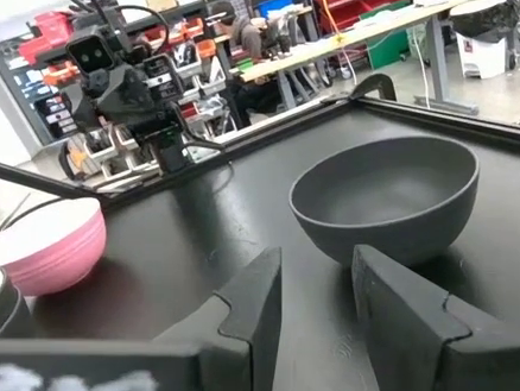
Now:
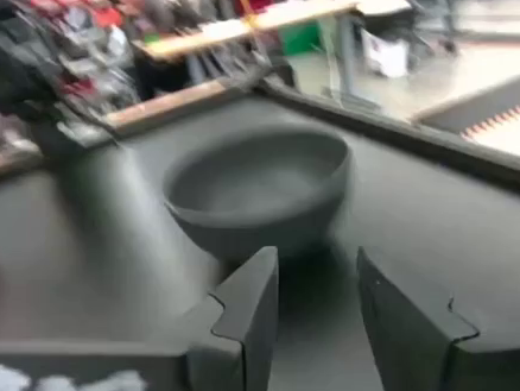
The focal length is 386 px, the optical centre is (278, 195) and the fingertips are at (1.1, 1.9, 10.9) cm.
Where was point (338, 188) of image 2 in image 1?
[467, 193]
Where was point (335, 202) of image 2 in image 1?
[463, 208]
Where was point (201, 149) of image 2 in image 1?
[310, 161]
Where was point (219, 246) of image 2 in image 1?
[342, 253]
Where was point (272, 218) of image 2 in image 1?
[401, 224]
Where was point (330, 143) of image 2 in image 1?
[446, 148]
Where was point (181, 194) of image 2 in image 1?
[301, 203]
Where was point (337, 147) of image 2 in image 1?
[458, 152]
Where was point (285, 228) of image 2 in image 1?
[413, 234]
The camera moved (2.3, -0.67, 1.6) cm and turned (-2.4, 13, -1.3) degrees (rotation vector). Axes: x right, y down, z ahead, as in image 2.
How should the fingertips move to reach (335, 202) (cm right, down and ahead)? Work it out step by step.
Match in image 1: (463, 208)
Lens distortion: small
Corrected for the turn = (463, 208) rotated by (2.4, -13, 1.3) degrees = (364, 194)
Disparity in x = 364 − 335 = 29 px
Pixels from centre = 364 − 278 = 86 px
Depth = (focal length × move right − pixels from centre × move ahead) ÷ disparity = (386 × 2.3 − 86 × 1.6) ÷ 29 = (887.8 − 137.6) ÷ 29 = 750.2 ÷ 29 = 25.9 cm
Right of the camera = (x − centre x) × depth ÷ focal length = (335 − 278) × 25.9 ÷ 386 = 3.8 cm
Down from the camera = (y − centre y) × depth ÷ focal length = (202 − 195) × 25.9 ÷ 386 = 0.5 cm
Offset = (right, down, depth) − fingertips = (3.8, 0.5, 25.9) − (1.1, 1.9, 10.9) = (2.7, -1.4, 15.0) cm
Would closing now pinch that exact spot? no
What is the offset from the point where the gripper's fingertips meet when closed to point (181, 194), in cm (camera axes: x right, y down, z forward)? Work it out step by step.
Match in image 1: (301, 203)
Lens distortion: small
Corrected for the turn = (301, 203) rotated by (2.4, -13, 1.3) degrees = (213, 186)
Disparity in x = 213 − 181 = 32 px
Pixels from centre = 213 − 278 = -65 px
Depth = (focal length × move right − pixels from centre × move ahead) ÷ disparity = (386 × 2.3 − (-65) × 1.6) ÷ 32 = (887.8 − (-104)) ÷ 32 = 991.8 ÷ 32 = 31.0 cm
Right of the camera = (x − centre x) × depth ÷ focal length = (181 − 278) × 31.0 ÷ 386 = -7.8 cm
Down from the camera = (y − centre y) × depth ÷ focal length = (194 − 195) × 31.0 ÷ 386 = -0.1 cm
Offset = (right, down, depth) − fingertips = (-7.8, -0.1, 31.0) − (1.1, 1.9, 10.9) = (-8.9, -2.0, 20.1) cm
Would closing now pinch that exact spot? no
